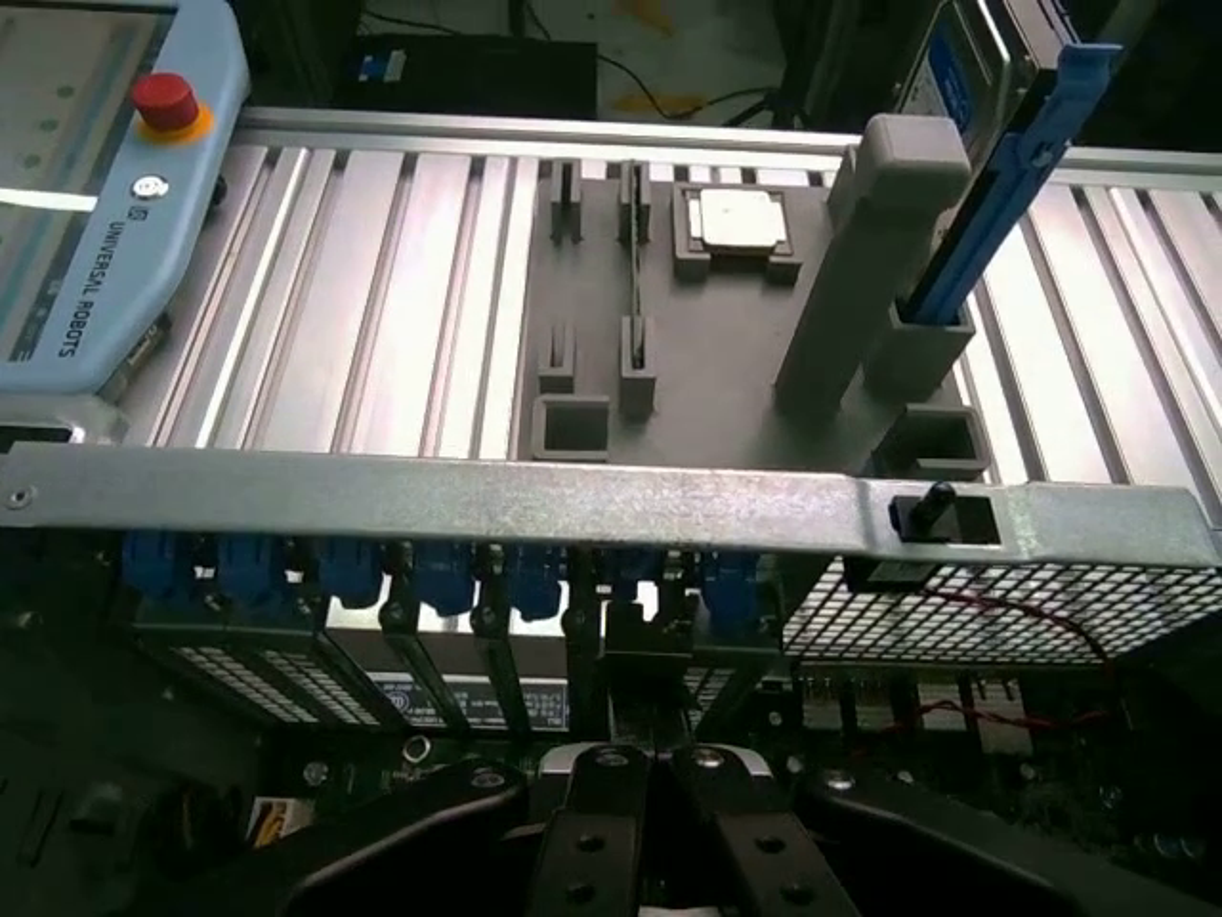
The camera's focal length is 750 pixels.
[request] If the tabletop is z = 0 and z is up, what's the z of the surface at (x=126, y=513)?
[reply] 16.9 cm
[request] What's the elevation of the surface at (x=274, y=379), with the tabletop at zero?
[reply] 0.0 cm
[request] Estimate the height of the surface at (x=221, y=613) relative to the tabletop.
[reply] 12.8 cm
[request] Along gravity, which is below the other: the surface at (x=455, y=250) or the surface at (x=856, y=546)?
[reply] the surface at (x=455, y=250)
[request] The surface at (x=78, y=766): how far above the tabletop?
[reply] 11.4 cm
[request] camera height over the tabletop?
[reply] 28.9 cm
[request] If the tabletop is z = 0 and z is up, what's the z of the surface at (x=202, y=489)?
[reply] 16.9 cm
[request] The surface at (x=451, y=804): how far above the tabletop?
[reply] 18.6 cm
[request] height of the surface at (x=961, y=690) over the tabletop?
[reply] 4.7 cm
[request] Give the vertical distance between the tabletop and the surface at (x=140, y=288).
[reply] 3.3 cm
